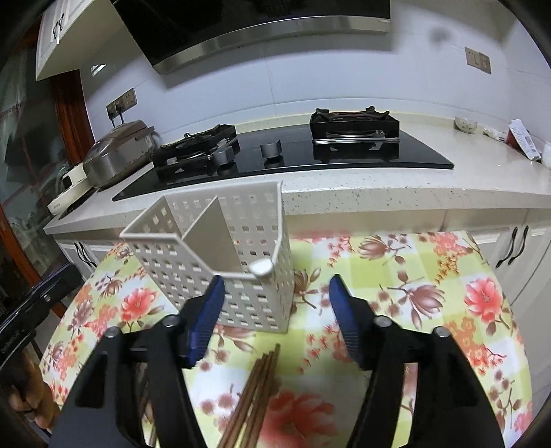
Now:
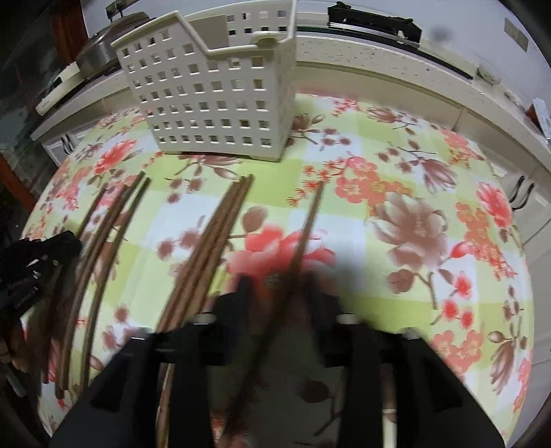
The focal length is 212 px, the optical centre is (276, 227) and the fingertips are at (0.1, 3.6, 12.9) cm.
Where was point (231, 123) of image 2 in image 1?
[243, 314]
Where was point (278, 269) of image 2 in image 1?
[294, 420]
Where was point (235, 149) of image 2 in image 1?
[249, 327]
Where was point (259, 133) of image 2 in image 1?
[267, 321]
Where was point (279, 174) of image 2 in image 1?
[287, 346]
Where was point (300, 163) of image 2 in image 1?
[303, 332]
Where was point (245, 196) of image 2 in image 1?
[269, 372]
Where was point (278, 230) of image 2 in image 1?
[290, 394]
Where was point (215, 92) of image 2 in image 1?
[226, 296]
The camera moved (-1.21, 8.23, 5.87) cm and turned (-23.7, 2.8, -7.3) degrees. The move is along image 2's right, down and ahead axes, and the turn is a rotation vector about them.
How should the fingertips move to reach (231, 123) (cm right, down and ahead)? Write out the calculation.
Same point in image 1: (243, 314)
Lens distortion: too large to triangulate
Estimated depth ≈ 15.9 cm
Right of the camera ≈ -3.8 cm
Down from the camera ≈ -8.7 cm
Offset = (right, down, depth) - fingertips = (-3.8, -8.7, 15.9) - (0.1, 3.6, 12.9) = (-3.9, -12.3, 3.0) cm
Between the fingers? no
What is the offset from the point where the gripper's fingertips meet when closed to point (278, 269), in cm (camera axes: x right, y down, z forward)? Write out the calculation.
Same point in image 1: (294, 420)
Lens distortion: too large to triangulate
Estimated depth ≈ 13.7 cm
Right of the camera = (x - centre x) · depth / focal length = (278 - 276) · 13.7 / 212 = 0.1 cm
Down from the camera = (y - centre y) · depth / focal length = (269 - 227) · 13.7 / 212 = 2.7 cm
Offset = (right, down, depth) - fingertips = (0.1, 2.7, 13.7) - (0.1, 3.6, 12.9) = (0.0, -0.9, 0.8) cm
Between the fingers? maybe
